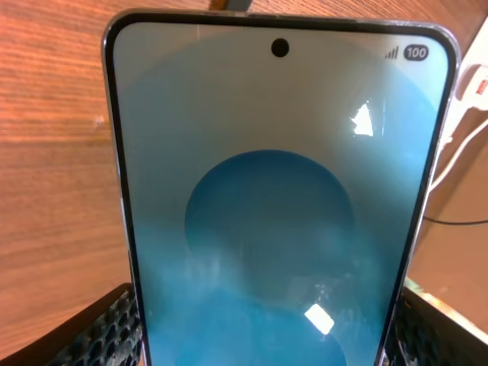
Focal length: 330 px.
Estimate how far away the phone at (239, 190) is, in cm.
7.5
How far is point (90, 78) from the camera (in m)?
0.153
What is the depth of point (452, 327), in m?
0.068
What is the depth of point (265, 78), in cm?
6.7
